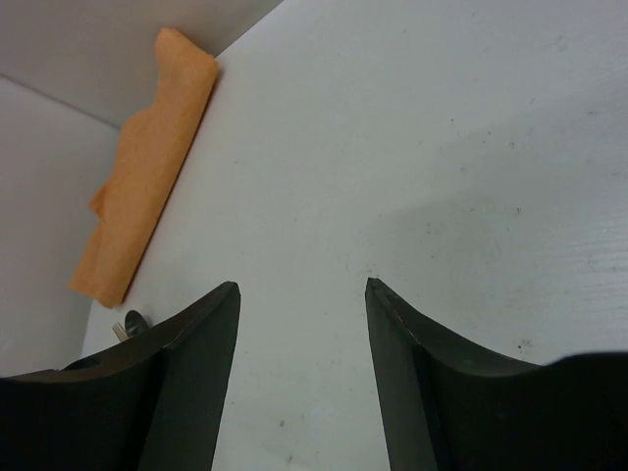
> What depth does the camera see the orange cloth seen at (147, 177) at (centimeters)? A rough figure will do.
Its depth is about 58 cm.
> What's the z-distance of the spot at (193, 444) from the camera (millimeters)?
Maybe 93 mm.
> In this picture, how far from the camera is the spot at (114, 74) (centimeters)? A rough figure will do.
Somewhere near 69 cm.
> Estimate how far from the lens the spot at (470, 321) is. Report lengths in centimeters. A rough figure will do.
That's 23 cm.
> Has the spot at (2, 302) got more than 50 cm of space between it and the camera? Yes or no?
Yes
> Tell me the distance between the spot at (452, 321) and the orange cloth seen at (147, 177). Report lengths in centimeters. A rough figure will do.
The distance is about 50 cm.
